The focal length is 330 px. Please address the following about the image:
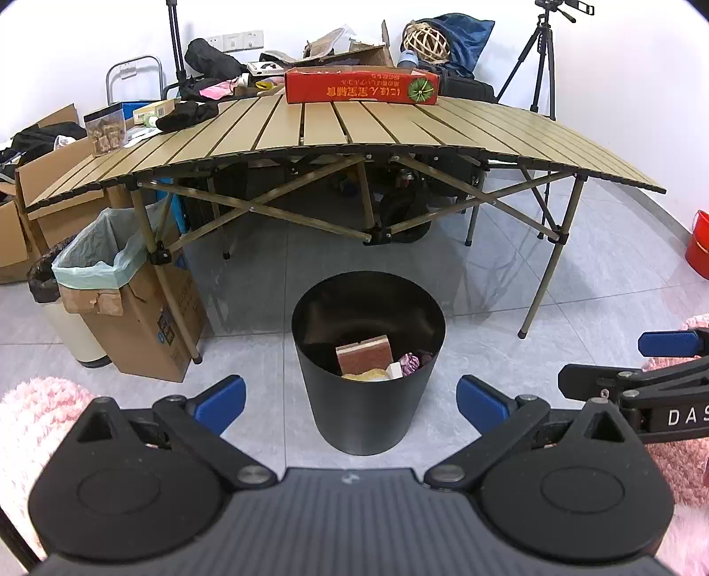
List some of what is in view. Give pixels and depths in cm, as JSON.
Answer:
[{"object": "black bin", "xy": [368, 350], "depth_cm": 60.5}, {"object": "slatted table", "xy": [337, 129], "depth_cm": 43.0}, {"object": "pale green bag", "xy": [105, 273], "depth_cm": 44.8}]

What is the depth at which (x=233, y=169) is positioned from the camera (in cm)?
88.3

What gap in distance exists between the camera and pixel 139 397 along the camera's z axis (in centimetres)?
64.0

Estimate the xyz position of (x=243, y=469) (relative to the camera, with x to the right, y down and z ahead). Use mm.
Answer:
(-23, 36, 60)

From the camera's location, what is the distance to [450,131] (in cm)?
45.0

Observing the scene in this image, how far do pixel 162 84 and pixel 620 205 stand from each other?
103.56 inches

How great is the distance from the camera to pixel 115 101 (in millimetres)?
1047

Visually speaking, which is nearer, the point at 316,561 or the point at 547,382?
the point at 316,561

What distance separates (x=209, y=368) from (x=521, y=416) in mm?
757

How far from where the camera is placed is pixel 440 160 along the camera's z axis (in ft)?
3.13

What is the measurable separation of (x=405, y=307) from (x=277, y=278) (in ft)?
1.69

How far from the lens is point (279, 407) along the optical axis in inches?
25.65

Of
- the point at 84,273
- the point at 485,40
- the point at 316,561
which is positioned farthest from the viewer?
the point at 485,40

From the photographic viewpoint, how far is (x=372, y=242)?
1.828 ft

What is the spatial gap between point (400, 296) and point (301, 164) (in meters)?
0.61

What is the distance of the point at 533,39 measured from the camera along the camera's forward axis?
890mm

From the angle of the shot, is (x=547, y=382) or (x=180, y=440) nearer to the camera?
(x=180, y=440)

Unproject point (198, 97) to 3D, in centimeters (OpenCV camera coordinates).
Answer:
(-47.9, -61.9, 81.4)
